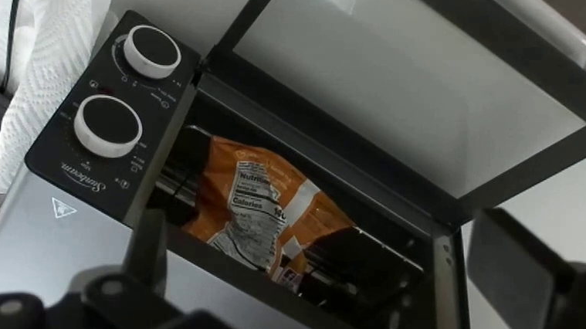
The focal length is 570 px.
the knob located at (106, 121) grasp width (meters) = 0.042
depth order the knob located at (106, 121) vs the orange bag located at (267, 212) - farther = orange bag
